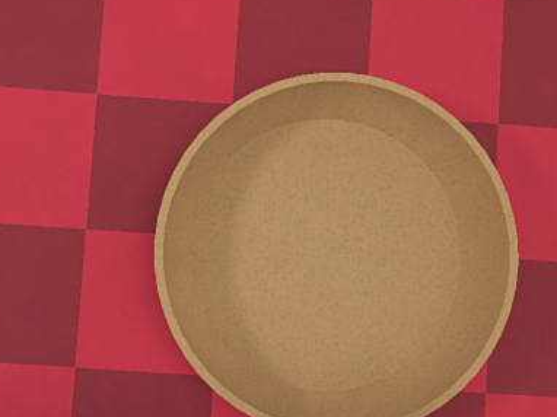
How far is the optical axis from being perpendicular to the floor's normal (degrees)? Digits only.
82
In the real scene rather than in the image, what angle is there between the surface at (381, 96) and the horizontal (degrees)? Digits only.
75
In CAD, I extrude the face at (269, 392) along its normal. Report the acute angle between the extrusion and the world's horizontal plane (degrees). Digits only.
28
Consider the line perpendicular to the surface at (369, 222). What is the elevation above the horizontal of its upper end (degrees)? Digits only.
90
